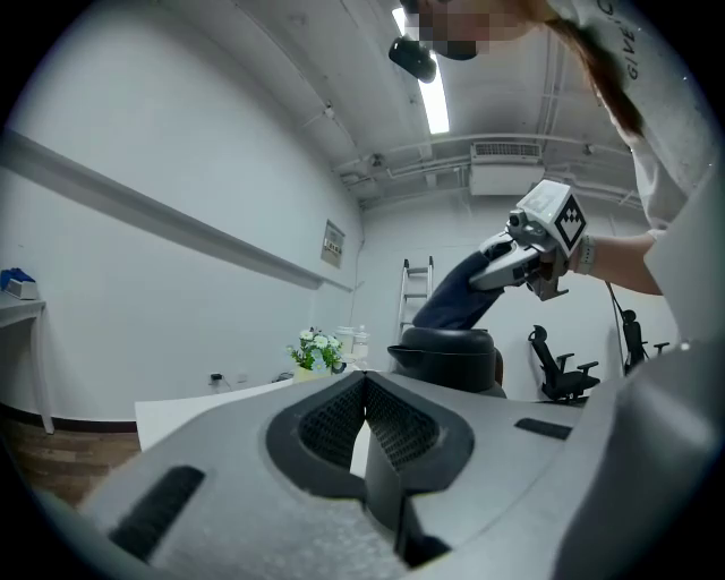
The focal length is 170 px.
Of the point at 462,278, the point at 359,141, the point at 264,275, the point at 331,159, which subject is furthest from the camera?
the point at 331,159

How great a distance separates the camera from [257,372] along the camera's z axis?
53.02 inches

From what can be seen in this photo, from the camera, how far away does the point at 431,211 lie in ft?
8.36

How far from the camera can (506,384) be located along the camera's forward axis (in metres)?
1.58

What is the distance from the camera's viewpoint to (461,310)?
0.724 feet

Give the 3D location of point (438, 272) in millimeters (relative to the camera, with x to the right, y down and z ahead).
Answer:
(1088, -228, 2295)

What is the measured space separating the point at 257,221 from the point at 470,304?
1566 mm

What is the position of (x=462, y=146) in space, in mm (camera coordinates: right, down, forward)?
(1410, -1992, 1778)

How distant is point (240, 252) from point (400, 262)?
2.08 meters

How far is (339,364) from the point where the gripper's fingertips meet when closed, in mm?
427

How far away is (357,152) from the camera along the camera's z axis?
6.095 feet

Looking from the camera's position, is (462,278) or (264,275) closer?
(462,278)

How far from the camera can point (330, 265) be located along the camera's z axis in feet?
7.20

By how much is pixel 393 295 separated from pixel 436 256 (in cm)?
85.1

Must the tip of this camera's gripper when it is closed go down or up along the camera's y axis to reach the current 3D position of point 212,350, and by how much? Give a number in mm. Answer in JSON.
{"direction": "down", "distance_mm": 420}

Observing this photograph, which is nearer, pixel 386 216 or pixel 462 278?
pixel 462 278

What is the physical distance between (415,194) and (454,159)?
86.5 centimetres

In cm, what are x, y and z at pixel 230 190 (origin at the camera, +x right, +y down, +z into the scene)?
(-99.6, -74.1, 100.2)

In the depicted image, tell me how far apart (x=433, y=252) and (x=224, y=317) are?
102.32 inches

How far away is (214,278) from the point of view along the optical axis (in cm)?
106.0

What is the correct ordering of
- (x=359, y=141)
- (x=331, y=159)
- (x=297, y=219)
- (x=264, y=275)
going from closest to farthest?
1. (x=264, y=275)
2. (x=297, y=219)
3. (x=359, y=141)
4. (x=331, y=159)

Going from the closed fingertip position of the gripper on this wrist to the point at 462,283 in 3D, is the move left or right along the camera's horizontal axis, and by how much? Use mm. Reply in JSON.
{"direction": "right", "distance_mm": 133}

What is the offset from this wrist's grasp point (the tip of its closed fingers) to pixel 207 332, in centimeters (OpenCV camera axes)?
(-115.2, 27.4, 88.5)

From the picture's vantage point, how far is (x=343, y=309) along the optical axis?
254.5cm

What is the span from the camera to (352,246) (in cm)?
274.9

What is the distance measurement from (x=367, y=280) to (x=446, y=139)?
2.21 metres
